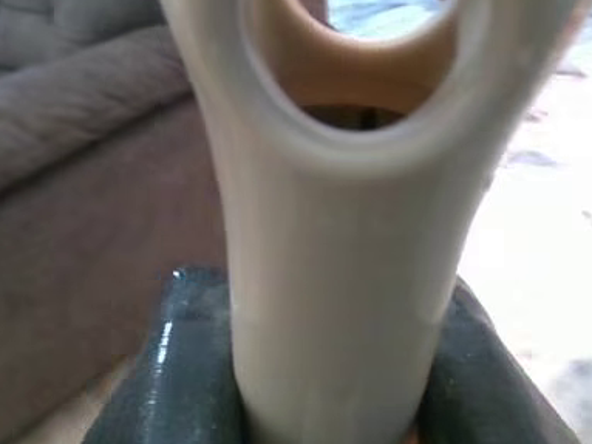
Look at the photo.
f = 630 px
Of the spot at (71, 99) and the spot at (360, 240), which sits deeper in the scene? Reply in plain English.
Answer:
The spot at (71, 99) is further away.
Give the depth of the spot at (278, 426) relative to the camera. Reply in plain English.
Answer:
Somewhere near 6.3 centimetres.
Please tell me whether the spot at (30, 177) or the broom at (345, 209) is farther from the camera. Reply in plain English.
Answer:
The spot at (30, 177), it's more distant.
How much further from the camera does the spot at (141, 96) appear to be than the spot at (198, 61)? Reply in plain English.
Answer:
Roughly 79.5 centimetres farther from the camera.
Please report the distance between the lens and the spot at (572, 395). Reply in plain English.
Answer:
That's 96.7 centimetres.
